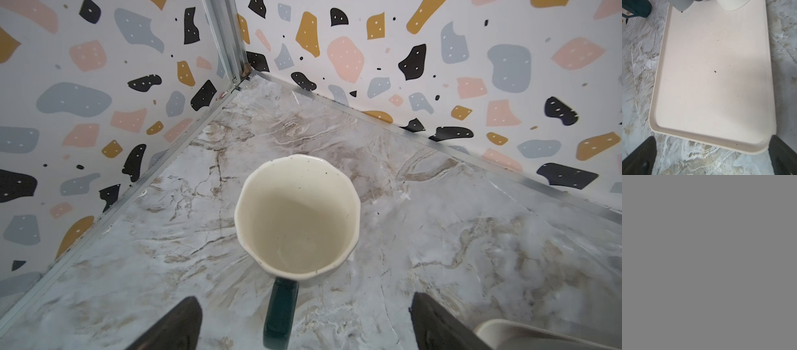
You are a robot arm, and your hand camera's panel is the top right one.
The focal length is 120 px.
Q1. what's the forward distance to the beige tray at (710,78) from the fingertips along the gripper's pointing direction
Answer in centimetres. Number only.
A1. 13.4

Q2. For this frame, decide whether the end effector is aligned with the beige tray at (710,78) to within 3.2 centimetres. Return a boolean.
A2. True

